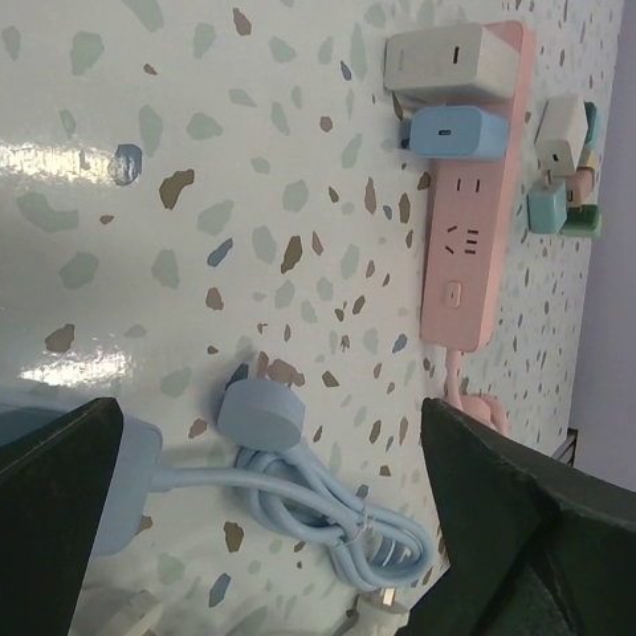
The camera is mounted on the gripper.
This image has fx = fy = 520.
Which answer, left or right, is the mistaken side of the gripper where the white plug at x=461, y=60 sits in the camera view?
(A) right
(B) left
B
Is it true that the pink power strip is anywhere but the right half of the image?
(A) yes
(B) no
B
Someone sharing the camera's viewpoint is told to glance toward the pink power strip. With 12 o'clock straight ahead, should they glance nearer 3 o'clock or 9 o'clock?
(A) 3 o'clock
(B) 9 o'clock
A
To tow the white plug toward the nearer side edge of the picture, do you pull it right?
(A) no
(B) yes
B
